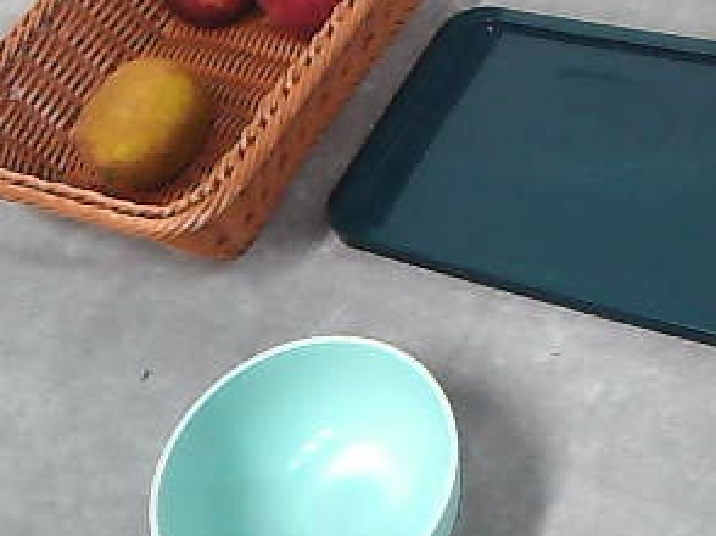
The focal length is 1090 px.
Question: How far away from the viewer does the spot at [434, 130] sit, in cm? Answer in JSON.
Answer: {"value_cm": 56.8}

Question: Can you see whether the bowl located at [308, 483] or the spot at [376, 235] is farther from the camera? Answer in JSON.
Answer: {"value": "spot at [376, 235]"}

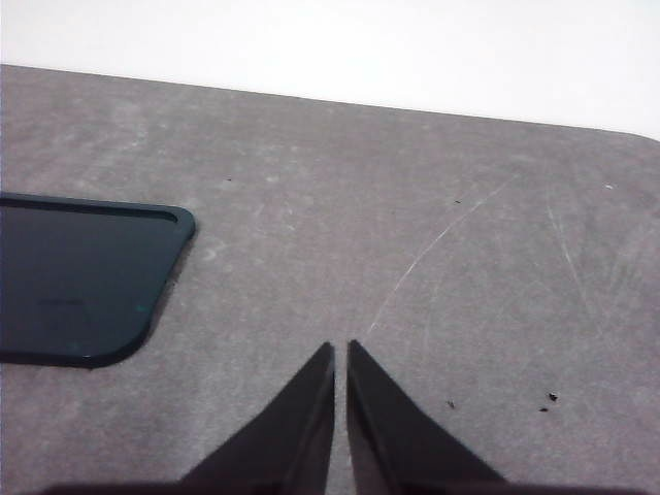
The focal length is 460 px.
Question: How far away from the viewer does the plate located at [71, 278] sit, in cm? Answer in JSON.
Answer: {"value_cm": 30.1}

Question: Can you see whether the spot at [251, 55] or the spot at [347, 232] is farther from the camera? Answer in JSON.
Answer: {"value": "spot at [251, 55]"}

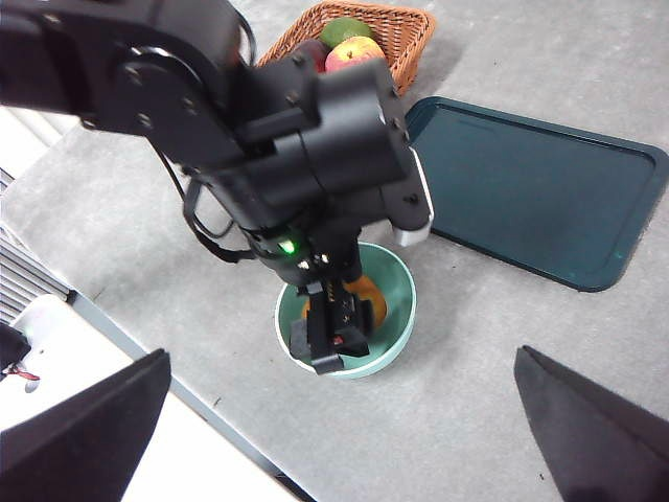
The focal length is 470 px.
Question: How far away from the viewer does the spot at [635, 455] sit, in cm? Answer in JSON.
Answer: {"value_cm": 7.9}

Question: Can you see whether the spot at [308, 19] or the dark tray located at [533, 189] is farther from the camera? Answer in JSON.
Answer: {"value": "spot at [308, 19]"}

